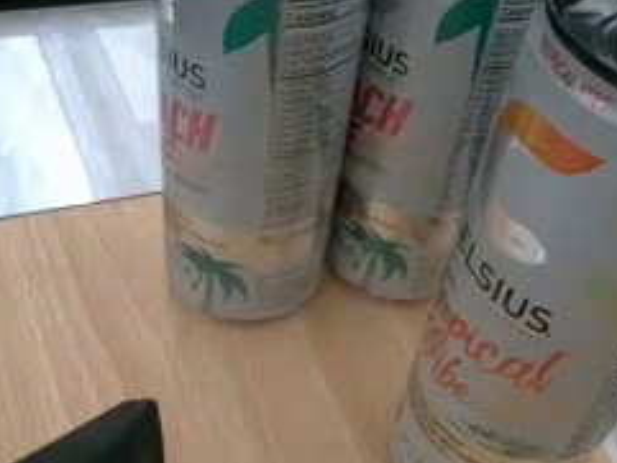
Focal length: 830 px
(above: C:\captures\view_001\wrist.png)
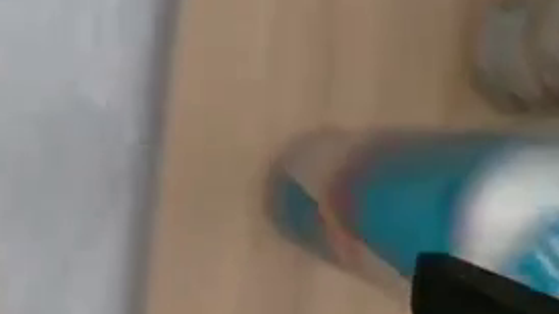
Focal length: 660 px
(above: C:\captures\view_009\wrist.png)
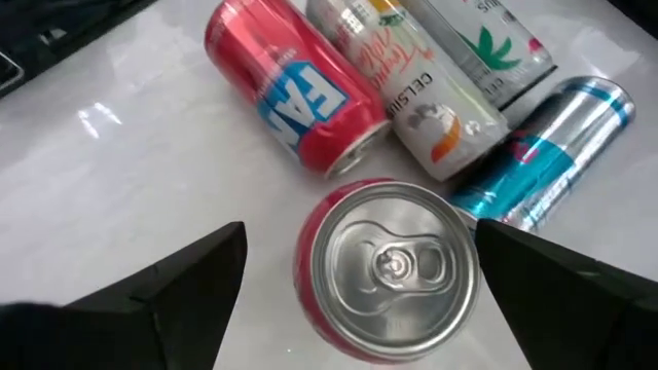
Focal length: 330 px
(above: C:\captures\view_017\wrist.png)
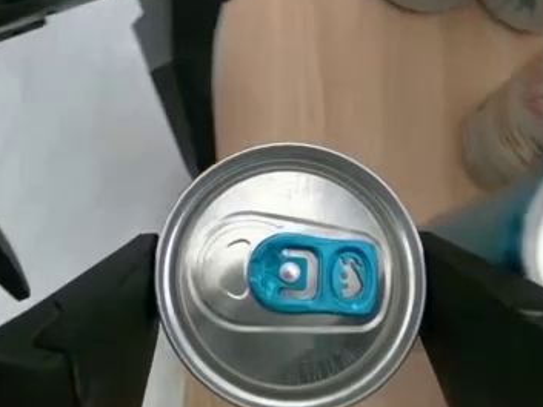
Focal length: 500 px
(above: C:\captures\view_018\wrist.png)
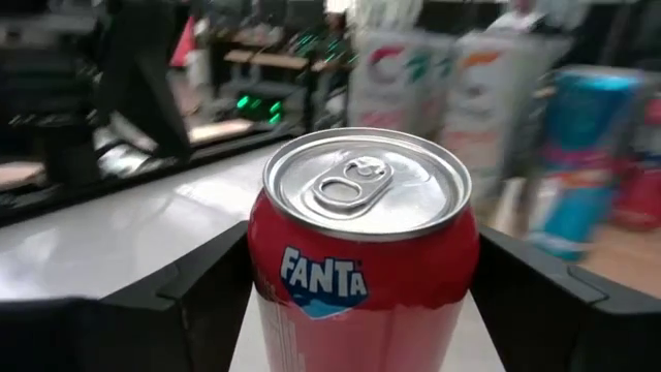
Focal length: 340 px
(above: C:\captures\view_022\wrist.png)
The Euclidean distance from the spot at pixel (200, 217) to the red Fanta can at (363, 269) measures 35.0 centimetres.
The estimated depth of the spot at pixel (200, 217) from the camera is 38.8 centimetres.
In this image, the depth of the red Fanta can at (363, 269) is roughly 7.5 centimetres.
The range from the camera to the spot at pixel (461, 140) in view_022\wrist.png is 26.5 centimetres.
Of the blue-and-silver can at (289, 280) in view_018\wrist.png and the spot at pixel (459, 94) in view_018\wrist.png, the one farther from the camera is the spot at pixel (459, 94) in view_018\wrist.png.
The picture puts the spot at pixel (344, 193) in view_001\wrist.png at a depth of 28.9 centimetres.
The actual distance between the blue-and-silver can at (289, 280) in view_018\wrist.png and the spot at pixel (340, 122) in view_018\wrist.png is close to 16.9 centimetres.
